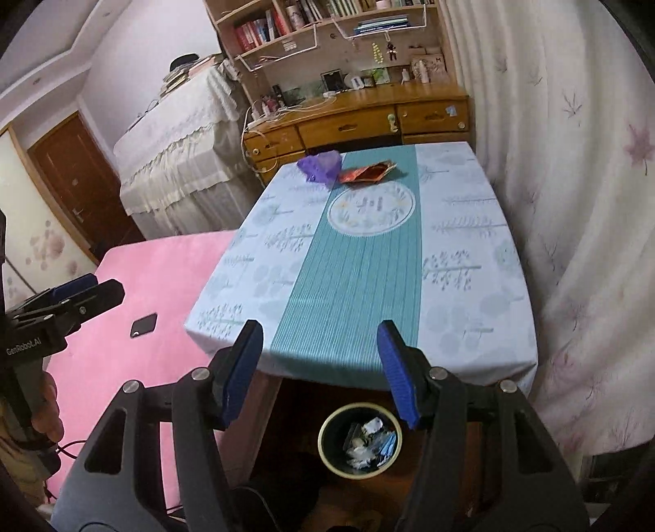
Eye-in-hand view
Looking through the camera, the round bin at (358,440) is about 70.9 centimeters away.
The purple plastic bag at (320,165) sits 67.4 centimeters from the camera.
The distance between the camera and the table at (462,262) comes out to 41.7 centimeters.
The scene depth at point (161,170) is 156.8 centimeters.
